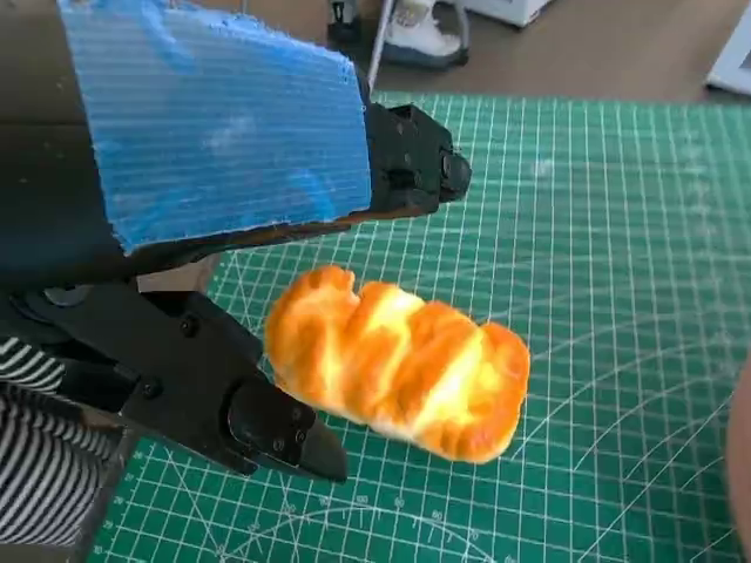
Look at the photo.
> How wide must the gripper open to fit around the bun?
Roughly 5.7 cm
> How far into the scene is the bun, counting from the camera?
Roughly 18.0 cm
> Guess the length of the bun.
Roughly 10.8 cm
